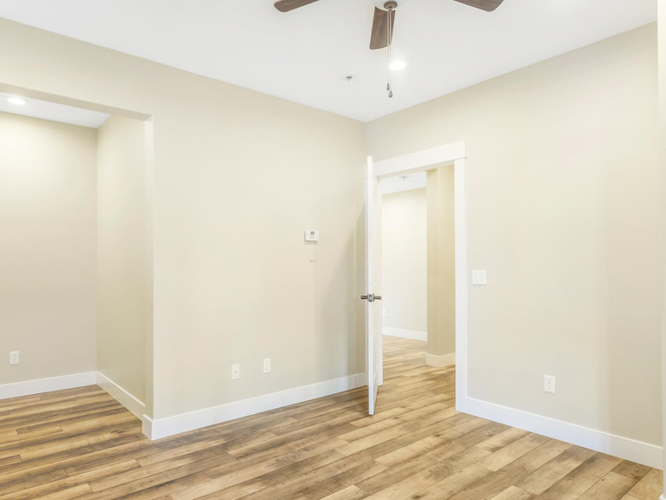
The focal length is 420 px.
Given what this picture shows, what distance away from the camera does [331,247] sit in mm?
4193

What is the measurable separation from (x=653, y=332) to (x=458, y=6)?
226cm

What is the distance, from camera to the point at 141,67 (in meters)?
3.00

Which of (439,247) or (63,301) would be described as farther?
(439,247)

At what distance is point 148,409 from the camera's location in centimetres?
303

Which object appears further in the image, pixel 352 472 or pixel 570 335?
pixel 570 335

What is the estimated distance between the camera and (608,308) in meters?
2.90

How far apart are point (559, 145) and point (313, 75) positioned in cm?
189

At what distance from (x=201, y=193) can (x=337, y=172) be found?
151cm

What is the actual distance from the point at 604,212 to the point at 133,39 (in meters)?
3.30

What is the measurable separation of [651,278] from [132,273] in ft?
12.5

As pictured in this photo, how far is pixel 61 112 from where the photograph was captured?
3.94 metres

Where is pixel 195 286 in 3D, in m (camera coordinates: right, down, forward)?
(-1.07, 0.29, 3.22)

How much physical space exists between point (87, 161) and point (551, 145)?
4.41 m

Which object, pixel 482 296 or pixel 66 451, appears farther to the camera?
pixel 482 296

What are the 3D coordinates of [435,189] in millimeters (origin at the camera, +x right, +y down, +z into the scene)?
(1261, -741, 5441)

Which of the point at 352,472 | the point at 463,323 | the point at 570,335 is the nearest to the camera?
the point at 352,472

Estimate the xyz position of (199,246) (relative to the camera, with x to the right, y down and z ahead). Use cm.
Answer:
(-105, -3, 325)

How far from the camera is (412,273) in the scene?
7.65 meters

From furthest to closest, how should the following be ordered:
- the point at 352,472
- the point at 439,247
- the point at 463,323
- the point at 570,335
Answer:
the point at 439,247 > the point at 463,323 > the point at 570,335 > the point at 352,472

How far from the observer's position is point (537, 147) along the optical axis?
329 centimetres

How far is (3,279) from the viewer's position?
12.7 feet

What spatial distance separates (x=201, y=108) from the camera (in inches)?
131
